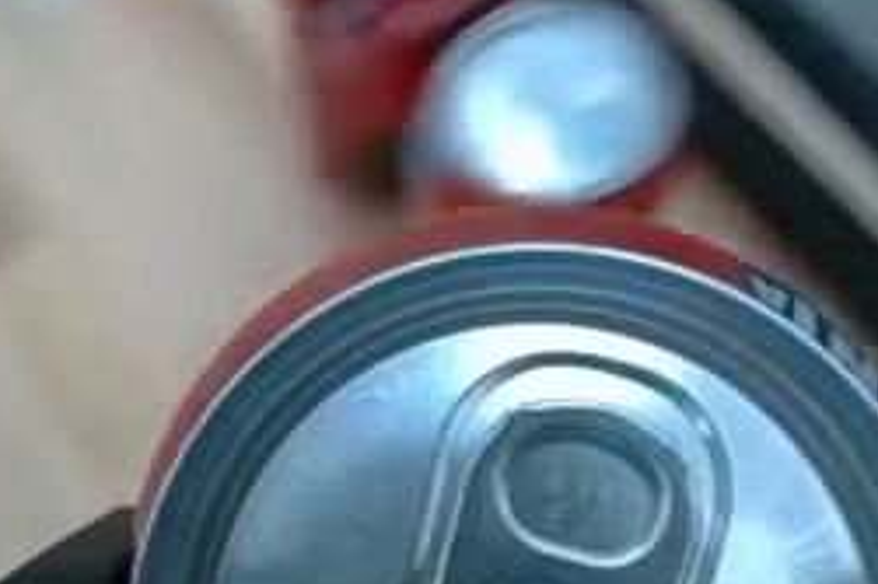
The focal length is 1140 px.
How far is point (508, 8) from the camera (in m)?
0.277
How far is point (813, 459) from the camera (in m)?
0.079
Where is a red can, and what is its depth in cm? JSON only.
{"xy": [550, 117], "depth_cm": 26.5}
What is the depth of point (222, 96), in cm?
41.4
